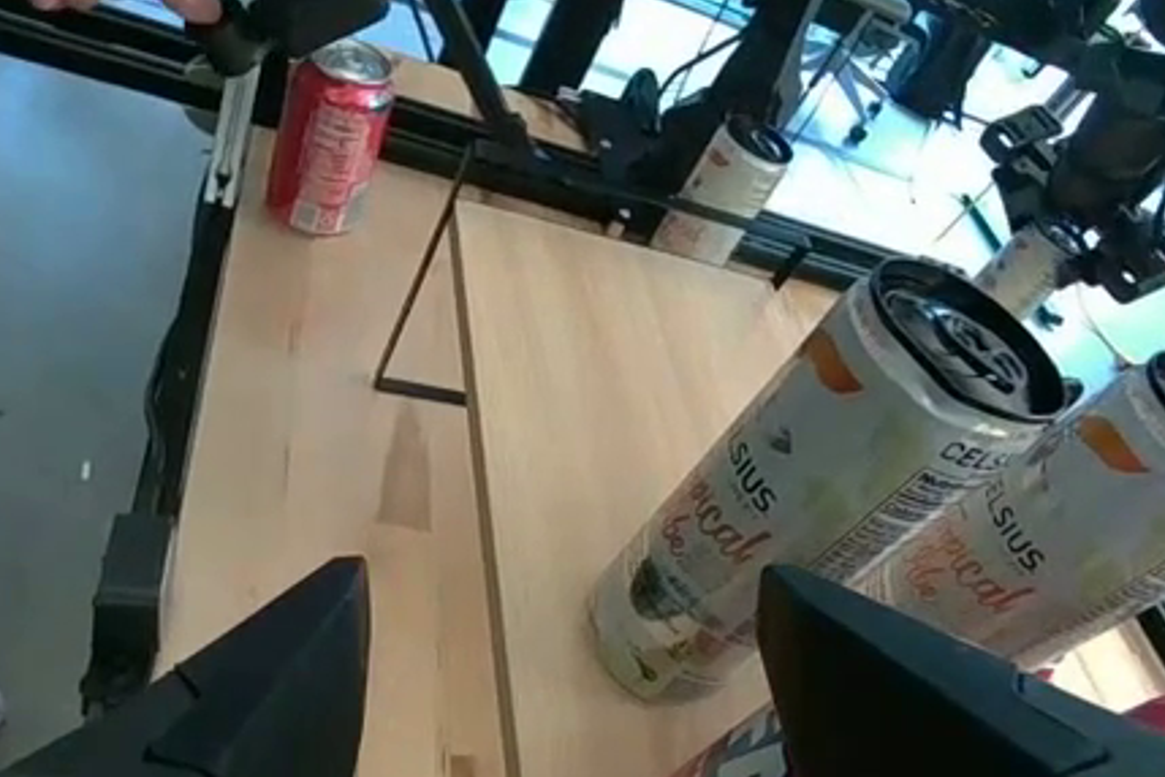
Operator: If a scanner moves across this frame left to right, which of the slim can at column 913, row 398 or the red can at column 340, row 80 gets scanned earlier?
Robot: the red can
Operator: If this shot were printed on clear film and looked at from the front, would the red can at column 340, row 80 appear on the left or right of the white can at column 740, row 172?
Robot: left
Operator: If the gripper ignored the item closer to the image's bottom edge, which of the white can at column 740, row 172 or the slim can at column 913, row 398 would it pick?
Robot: the white can
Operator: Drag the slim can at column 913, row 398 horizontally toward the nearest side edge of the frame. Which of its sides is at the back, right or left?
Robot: left
